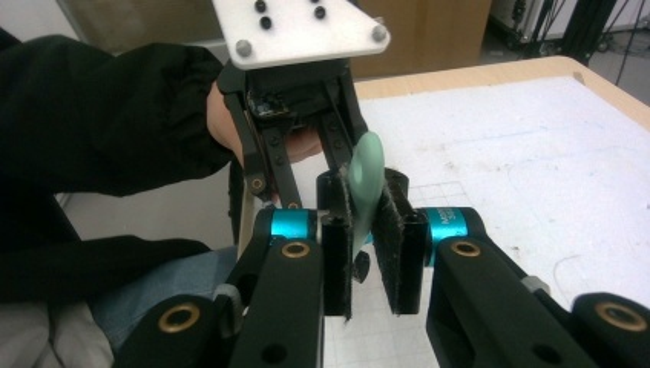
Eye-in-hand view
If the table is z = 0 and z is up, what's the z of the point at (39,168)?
12.0 centimeters.
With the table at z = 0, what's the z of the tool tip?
19.7 centimeters.
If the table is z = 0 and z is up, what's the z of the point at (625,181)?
0.0 centimeters.
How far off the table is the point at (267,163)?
16.5 centimeters.
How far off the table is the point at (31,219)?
3.9 centimeters.
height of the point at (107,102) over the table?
16.1 centimeters.
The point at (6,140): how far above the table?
14.9 centimeters.
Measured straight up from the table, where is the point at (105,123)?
14.8 centimeters.
